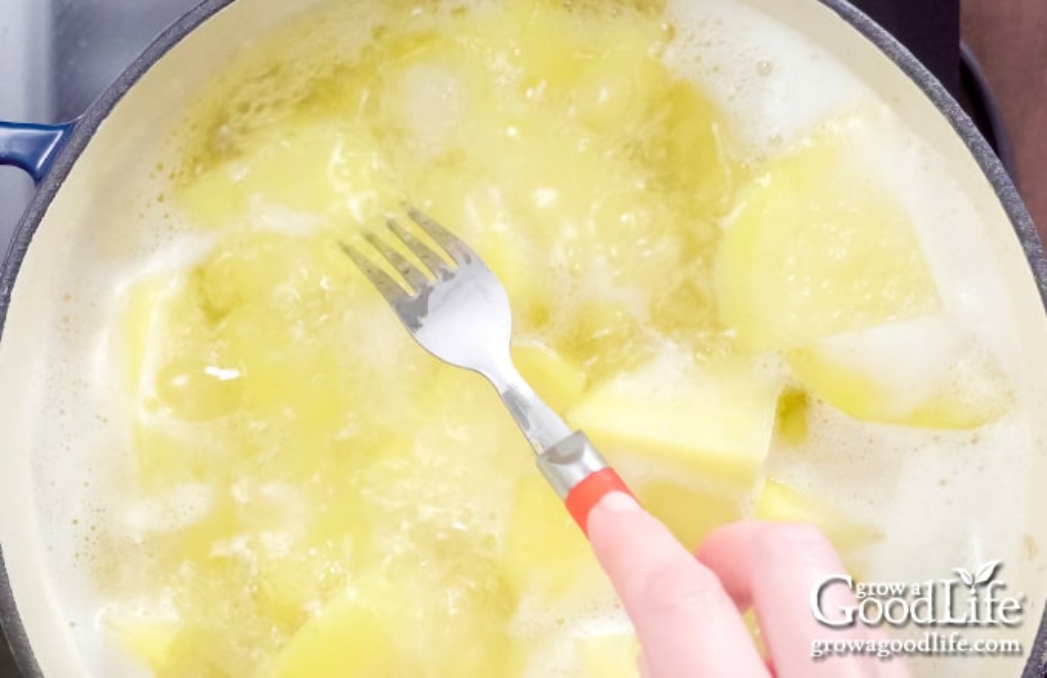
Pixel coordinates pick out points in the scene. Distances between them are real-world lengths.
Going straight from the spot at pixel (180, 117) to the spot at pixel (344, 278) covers 3 cm.
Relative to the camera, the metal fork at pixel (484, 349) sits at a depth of 18 cm.
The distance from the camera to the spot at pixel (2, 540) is 18 cm.
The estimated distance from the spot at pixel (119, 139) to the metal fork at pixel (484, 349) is 5 cm.
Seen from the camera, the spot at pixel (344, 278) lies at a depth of 19 cm.
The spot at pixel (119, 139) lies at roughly 19 cm from the camera.
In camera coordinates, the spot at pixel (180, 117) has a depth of 19 cm.
